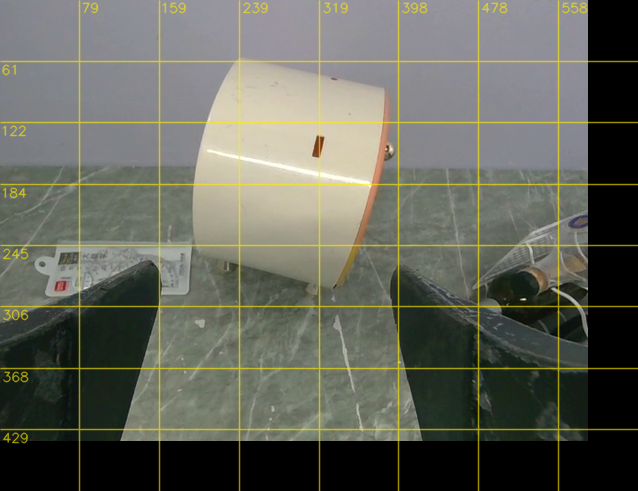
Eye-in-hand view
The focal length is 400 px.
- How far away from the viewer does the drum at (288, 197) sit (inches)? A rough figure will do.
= 15
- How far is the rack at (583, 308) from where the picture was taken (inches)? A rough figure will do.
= 18
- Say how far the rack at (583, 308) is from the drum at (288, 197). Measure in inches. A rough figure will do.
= 15
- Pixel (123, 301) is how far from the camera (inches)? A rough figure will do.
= 4
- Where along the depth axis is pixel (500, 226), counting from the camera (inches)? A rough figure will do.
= 27
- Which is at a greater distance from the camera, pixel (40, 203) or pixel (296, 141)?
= pixel (40, 203)
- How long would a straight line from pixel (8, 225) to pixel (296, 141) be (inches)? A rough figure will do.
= 17
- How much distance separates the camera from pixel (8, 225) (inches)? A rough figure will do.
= 21
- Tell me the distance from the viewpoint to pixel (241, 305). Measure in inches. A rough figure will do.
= 20
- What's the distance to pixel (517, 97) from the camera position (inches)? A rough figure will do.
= 25
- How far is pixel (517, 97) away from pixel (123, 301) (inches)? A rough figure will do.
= 28
